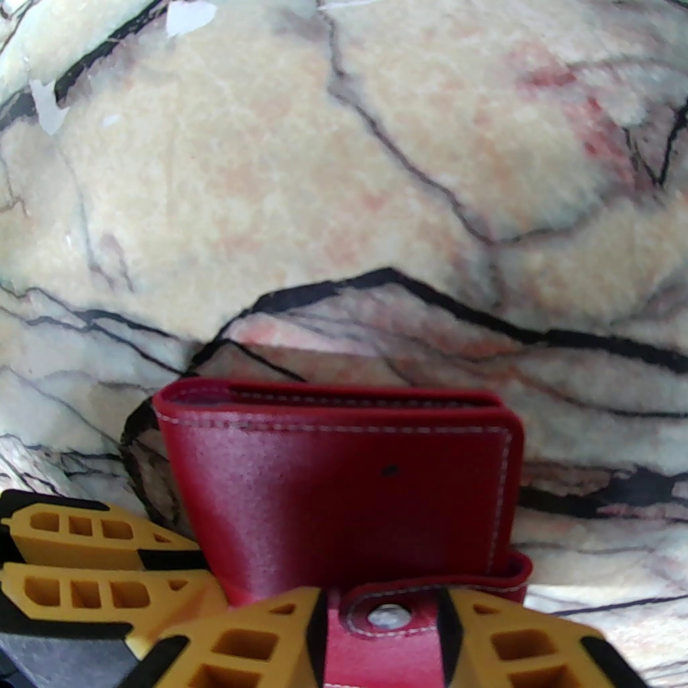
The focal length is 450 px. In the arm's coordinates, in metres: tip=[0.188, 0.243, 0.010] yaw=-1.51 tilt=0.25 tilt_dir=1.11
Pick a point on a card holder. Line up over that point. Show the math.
Card holder: at (341, 488)
Going straight down, the gripper lands at: (398, 571)
Offset right in the image ~ -0.010 m
Offset up in the image ~ 0.025 m
Image right, in the arm's axes = (cos(yaw), sin(yaw)) = (cos(-1.51), sin(-1.51)) = (0.061, -0.998)
Image up, in the arm's axes = (-sin(yaw), cos(yaw)) = (0.998, 0.061)
Move = offset right * image right + offset up * image up = -0.010 * (0.061, -0.998) + 0.025 * (0.998, 0.061) = (0.024, 0.012) m
Target = tip + move = (0.188, 0.243) + (0.024, 0.012) = (0.212, 0.255) m
Length of the move = sqrt(0.024**2 + 0.012**2) = 0.027 m
Lined up to begin with (within 0.02 m)? 0.027 >= 0.02, so no
